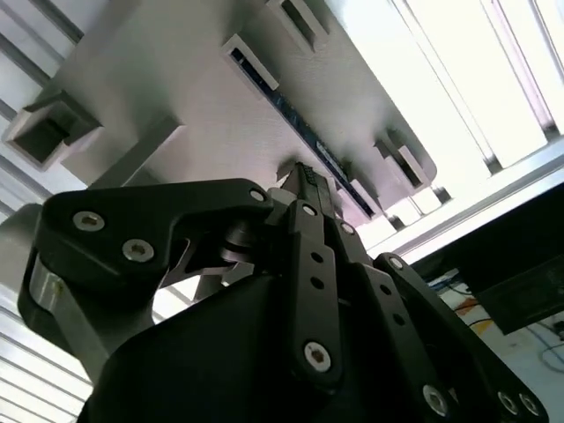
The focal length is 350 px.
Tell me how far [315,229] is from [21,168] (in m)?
0.260

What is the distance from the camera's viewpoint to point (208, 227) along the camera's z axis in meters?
0.104

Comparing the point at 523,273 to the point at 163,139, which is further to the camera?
the point at 523,273

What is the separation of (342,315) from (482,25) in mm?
202

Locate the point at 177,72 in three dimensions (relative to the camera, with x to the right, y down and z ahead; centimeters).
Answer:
(-6.4, -8.4, 21.6)

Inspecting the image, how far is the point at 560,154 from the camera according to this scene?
0.240 metres

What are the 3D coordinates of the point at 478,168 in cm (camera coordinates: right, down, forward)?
(14.1, -2.9, 24.9)

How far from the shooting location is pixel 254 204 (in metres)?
0.112

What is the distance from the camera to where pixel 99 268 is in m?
0.069

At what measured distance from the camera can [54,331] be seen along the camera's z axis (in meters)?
0.083

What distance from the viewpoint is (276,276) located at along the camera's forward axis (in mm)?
94

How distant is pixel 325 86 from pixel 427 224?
13.8 centimetres

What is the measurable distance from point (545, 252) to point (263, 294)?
1.064m

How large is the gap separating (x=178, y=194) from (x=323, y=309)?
0.051m

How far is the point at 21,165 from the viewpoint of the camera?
0.857ft

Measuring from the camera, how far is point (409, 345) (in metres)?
0.077

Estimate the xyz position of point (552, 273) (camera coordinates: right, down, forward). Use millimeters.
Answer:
(688, 165, 876)

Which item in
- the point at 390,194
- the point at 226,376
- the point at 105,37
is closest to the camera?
the point at 226,376

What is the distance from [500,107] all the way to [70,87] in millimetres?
279

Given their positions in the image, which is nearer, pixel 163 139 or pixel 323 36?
pixel 323 36

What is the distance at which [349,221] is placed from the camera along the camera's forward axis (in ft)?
0.879

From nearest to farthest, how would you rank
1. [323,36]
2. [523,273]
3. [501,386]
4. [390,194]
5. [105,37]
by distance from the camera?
[501,386], [323,36], [105,37], [390,194], [523,273]

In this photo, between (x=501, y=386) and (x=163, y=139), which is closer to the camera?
(x=501, y=386)
